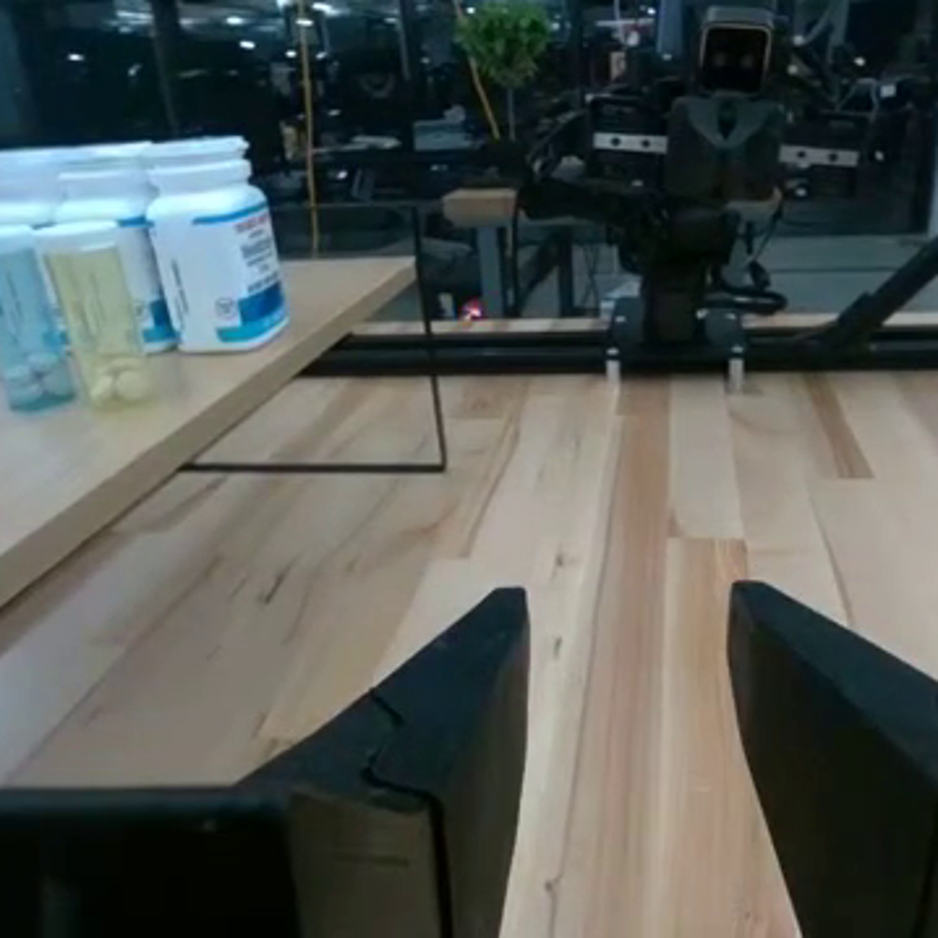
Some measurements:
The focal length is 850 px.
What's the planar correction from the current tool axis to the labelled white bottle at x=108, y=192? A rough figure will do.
left 19 centimetres / up 5 centimetres
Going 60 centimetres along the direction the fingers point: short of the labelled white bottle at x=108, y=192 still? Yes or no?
no
